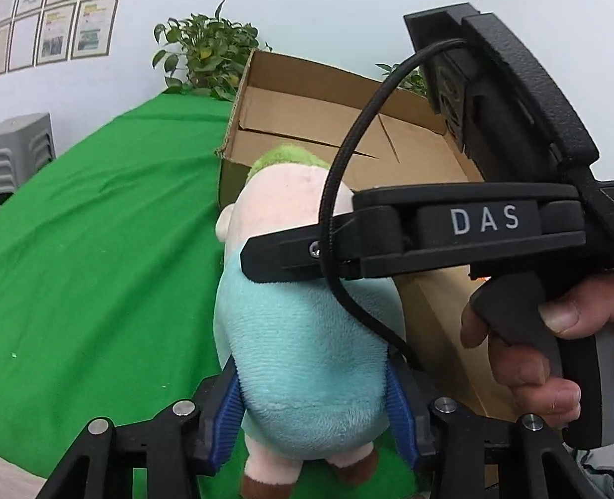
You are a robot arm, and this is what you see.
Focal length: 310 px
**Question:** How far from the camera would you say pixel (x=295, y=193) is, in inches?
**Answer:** 5.8 in.

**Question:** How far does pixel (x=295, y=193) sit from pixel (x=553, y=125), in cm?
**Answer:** 11.9 cm.

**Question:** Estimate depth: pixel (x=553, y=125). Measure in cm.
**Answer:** 7.8 cm.

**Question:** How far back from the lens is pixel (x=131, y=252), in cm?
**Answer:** 24.2 cm.

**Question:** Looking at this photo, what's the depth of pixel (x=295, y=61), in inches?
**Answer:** 19.4 in.

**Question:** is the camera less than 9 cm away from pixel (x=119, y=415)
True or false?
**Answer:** False.

